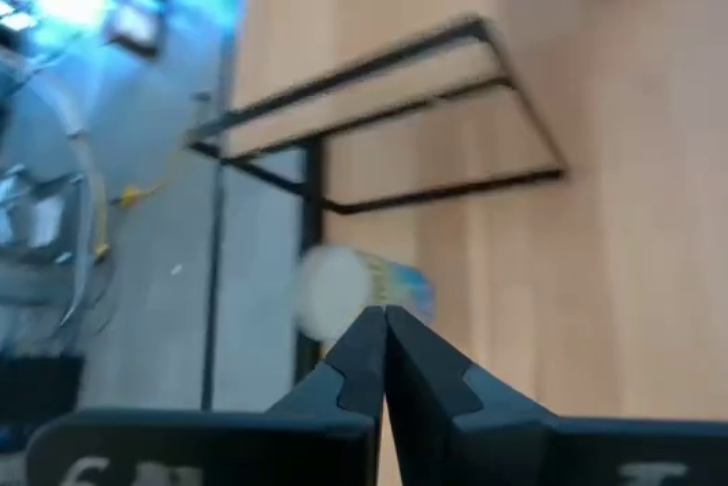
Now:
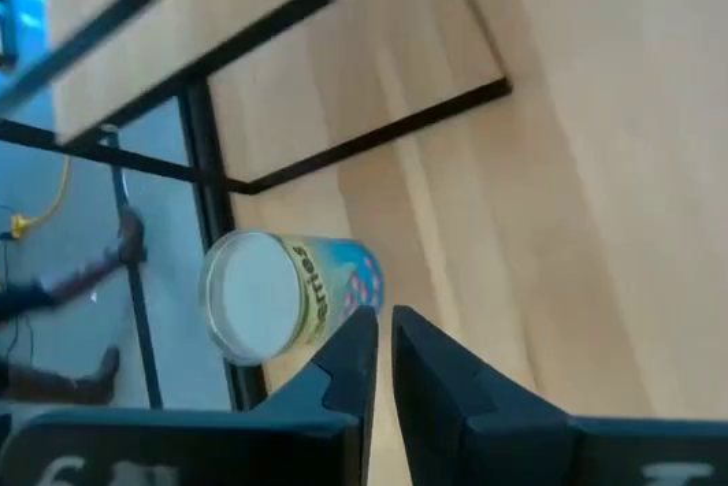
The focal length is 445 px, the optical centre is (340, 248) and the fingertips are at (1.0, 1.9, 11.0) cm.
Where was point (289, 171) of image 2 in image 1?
[376, 203]
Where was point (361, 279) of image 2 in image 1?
[416, 298]
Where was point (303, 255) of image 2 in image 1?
[375, 271]
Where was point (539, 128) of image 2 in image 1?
[584, 211]
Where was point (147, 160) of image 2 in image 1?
[269, 175]
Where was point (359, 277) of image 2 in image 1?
[414, 296]
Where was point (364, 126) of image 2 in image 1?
[444, 180]
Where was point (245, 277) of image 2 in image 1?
[331, 280]
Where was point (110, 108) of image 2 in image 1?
[268, 146]
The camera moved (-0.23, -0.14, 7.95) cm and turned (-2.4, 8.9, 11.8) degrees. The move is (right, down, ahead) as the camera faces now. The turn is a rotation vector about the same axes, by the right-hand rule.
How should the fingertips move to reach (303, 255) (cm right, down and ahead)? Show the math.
Match in image 1: (375, 271)
Lens distortion: small
With the camera's turn undone = (375, 271) rotated by (2.4, -8.9, -11.8) degrees = (308, 252)
Parallax in x = 308 - 303 = 5 px, too small to triangulate
Depth by eye ~ 22.5 cm
Right of the camera = (x - centre x) * depth / focal length = (303 - 340) * 22.5 / 445 = -1.9 cm
Down from the camera = (y - centre y) * depth / focal length = (255 - 248) * 22.5 / 445 = 0.4 cm
Offset = (right, down, depth) - fingertips = (-1.9, 0.4, 22.5) - (1.0, 1.9, 11.0) = (-2.9, -1.5, 11.5) cm
Would closing now pinch that exact spot? no
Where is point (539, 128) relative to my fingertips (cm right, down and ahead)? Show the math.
Match in image 1: (584, 211)
Lens distortion: small
With the camera's turn undone = (584, 211) rotated by (2.4, -8.9, -11.8) degrees = (489, 156)
Parallax in x = 489 - 539 = -50 px
Pixels from centre = 489 - 340 = 149 px
Depth = (focal length * move right - pixels from centre * move ahead) / parallax = (445 * (-0.23) - 149 * 7.95) / (-50) = (-102.35 - 1184.55) / (-50) = -1286.9 / (-50) = 25.7 cm
Right of the camera ~ 11.6 cm
Down from the camera ~ -7.0 cm
Offset = (right, down, depth) - fingertips = (11.6, -7.0, 25.7) - (1.0, 1.9, 11.0) = (10.6, -8.9, 14.7) cm
Would closing now pinch that exact spot? no
